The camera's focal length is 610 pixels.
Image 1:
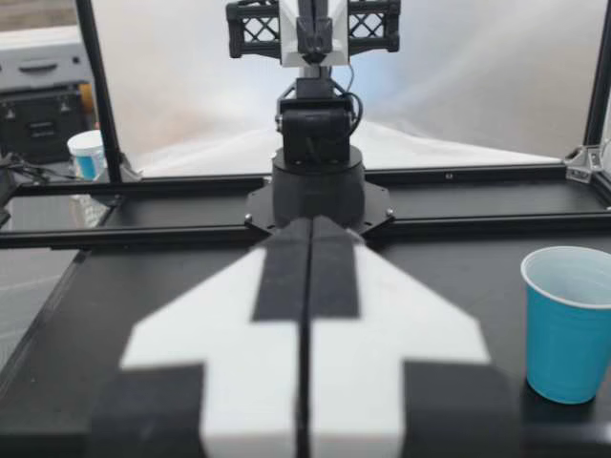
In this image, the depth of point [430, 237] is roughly eight hundred twenty-nine millimetres.
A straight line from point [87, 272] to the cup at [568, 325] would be five hundred fifty-eight millimetres long.
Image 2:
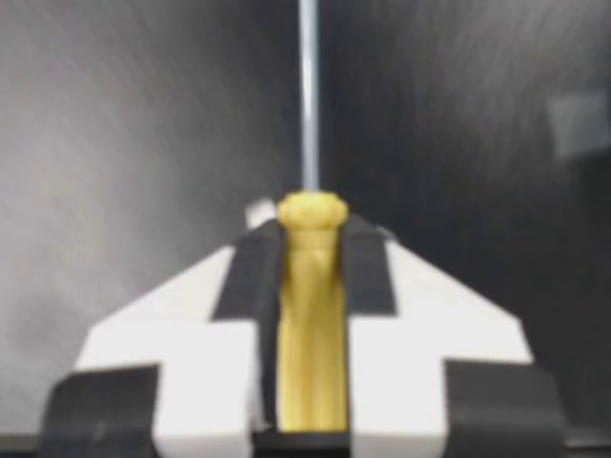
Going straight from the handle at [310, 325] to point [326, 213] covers twenty-two millimetres.
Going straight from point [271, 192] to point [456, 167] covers sixty-three millimetres.
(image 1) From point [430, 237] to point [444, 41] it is three hundred forty-two millimetres.
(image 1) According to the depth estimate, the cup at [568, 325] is five hundred one millimetres from the camera.
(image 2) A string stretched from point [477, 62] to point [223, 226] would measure one hundred two millimetres.
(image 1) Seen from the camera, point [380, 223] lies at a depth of eight hundred fifteen millimetres.
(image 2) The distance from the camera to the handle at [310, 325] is one hundred seventeen millimetres.
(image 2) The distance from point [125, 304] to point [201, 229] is thirty-eight millimetres.
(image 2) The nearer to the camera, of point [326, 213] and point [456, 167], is point [326, 213].
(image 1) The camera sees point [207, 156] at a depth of one thousand thirteen millimetres.
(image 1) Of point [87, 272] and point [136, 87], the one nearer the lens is point [87, 272].
